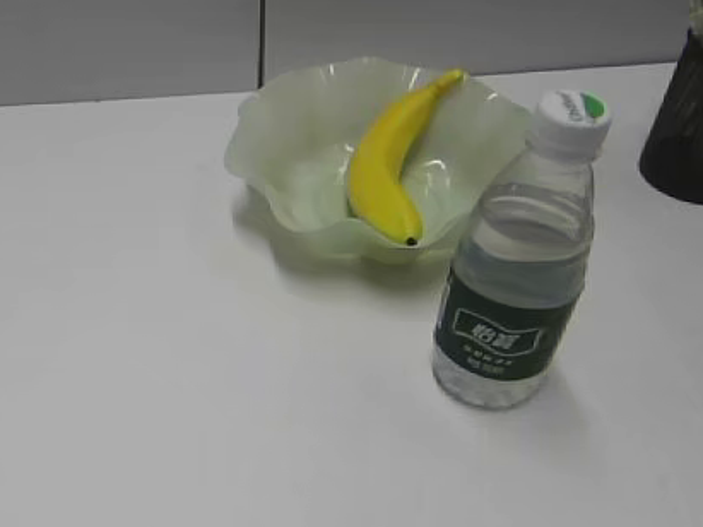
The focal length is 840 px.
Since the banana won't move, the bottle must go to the left in the image to meet it.
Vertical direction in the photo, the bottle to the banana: up.
